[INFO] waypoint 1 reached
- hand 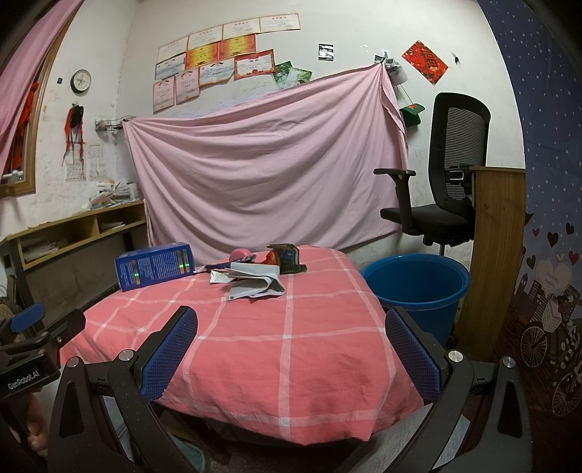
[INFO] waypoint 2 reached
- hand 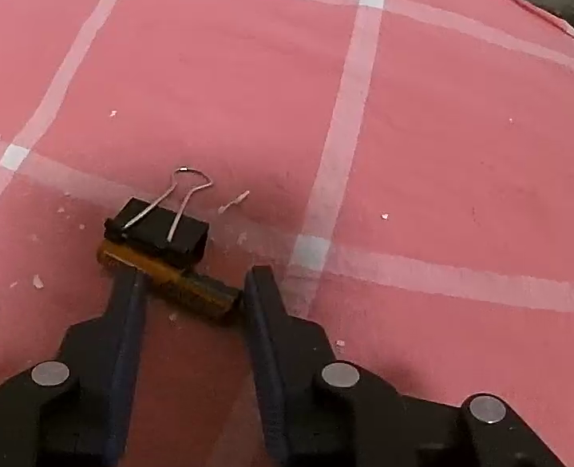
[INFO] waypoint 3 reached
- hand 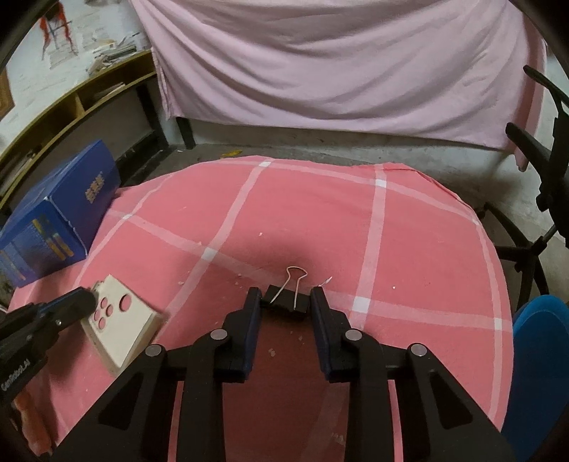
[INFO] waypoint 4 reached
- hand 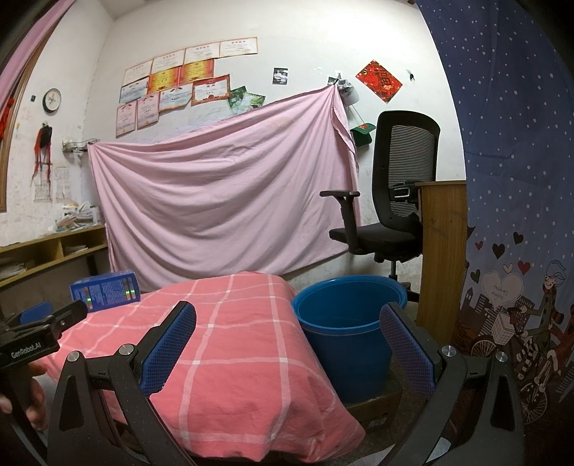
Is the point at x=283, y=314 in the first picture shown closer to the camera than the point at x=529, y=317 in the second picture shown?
no
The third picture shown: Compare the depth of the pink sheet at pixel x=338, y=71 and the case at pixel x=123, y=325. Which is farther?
the pink sheet
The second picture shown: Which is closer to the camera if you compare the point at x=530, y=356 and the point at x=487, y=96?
the point at x=530, y=356
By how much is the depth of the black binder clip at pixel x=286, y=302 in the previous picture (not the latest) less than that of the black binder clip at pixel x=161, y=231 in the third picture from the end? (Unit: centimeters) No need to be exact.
2 cm
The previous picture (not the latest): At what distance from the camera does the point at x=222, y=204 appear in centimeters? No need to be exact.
roughly 17 cm
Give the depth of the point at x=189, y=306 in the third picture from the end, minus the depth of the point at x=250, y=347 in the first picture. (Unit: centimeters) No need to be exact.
-9 cm
